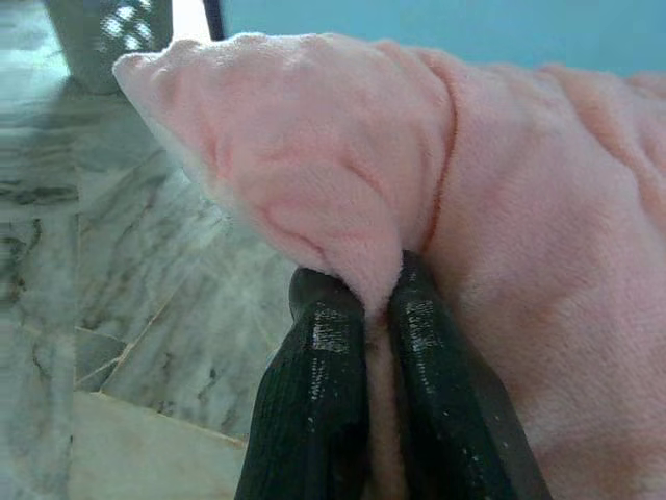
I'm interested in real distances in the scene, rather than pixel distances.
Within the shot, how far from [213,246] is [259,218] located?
92.5cm

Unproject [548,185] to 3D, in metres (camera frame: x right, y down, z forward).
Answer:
(0.046, -0.015, 0.090)

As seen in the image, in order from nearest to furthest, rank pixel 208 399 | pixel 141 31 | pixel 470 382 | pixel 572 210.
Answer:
1. pixel 470 382
2. pixel 572 210
3. pixel 208 399
4. pixel 141 31

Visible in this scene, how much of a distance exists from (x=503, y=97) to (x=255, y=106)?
6.2 centimetres

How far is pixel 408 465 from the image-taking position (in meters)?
0.06

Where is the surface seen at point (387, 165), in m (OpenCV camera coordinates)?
(0.011, -0.019, 0.092)

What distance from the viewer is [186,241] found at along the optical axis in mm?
980

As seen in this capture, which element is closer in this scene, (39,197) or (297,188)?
(297,188)

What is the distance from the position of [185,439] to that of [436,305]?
714mm

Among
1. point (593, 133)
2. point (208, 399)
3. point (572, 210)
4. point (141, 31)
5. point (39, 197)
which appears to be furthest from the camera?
point (141, 31)

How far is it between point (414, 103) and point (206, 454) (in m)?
0.70

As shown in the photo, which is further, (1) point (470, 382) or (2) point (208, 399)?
(2) point (208, 399)

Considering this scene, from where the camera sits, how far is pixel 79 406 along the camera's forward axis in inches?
26.99

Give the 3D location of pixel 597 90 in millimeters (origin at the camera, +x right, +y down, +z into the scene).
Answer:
(73, -45, 115)

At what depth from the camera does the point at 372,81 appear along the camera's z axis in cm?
10.1

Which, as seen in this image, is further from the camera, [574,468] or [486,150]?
[486,150]

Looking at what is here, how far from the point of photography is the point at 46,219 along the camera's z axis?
962 mm

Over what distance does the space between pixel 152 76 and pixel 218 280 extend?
83.3cm

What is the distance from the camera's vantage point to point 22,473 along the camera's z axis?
0.61 meters

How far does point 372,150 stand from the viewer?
91mm

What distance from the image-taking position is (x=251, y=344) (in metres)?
0.81

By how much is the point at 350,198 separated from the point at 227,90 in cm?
4.3

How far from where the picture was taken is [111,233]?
961 mm
